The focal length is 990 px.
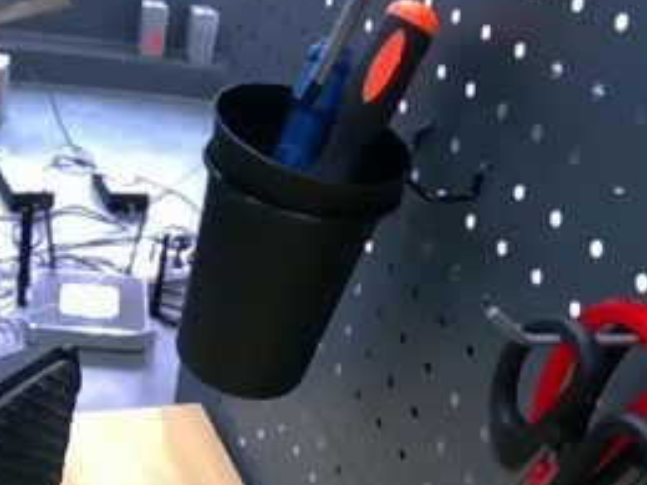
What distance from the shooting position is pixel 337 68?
0.39 meters

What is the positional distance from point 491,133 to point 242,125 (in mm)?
100

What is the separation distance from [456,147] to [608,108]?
0.285ft

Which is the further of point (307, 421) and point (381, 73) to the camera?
point (307, 421)

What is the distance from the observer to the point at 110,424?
2.118 ft

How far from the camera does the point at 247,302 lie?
0.38m

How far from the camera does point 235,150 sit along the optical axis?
36.0 cm

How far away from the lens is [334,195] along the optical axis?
1.167 ft

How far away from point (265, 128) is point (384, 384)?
0.13 m

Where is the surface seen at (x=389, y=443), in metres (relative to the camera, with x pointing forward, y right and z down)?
(0.456, 0.031, 0.094)

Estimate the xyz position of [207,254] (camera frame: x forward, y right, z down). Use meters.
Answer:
(0.389, -0.045, 0.005)

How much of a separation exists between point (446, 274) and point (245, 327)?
8.5 centimetres

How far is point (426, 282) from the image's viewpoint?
1.378 ft

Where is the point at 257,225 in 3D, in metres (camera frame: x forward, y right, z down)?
(0.365, -0.024, -0.006)

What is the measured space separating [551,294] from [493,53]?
0.310ft

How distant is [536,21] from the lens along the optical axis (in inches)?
13.75

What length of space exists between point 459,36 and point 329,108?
59 mm

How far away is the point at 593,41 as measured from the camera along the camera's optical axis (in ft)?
1.06

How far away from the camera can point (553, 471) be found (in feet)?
0.92
